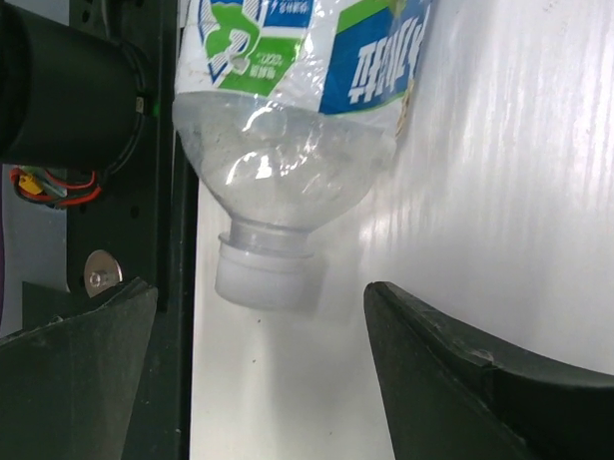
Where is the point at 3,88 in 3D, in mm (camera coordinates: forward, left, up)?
(145, 110, 51)

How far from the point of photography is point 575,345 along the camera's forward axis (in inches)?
5.44

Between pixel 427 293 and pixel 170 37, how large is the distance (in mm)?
159

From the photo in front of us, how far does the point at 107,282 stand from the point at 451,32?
19.0 cm

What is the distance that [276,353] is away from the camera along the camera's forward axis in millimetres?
184

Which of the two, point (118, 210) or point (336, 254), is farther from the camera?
point (118, 210)

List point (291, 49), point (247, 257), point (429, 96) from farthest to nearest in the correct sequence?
point (429, 96), point (247, 257), point (291, 49)

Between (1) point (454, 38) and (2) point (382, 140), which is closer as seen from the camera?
(2) point (382, 140)

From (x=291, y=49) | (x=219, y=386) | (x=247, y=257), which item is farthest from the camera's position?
(x=219, y=386)

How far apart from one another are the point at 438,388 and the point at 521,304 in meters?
0.070

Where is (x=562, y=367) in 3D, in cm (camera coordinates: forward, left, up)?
(7.6, -4.3, -2.3)

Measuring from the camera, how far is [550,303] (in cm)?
14.0

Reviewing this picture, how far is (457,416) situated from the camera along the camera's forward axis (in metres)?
0.080

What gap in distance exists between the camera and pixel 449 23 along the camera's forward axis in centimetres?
15.0

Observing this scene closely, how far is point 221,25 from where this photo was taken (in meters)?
0.112

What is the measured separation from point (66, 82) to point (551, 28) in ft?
0.553

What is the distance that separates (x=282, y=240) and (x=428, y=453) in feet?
0.224

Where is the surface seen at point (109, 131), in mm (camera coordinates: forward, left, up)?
(182, 87, 44)

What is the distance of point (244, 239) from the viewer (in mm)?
134

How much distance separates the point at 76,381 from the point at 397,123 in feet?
0.354

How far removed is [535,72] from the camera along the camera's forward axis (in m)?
0.140

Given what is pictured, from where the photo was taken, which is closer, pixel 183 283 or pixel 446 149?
pixel 446 149

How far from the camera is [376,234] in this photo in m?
0.163
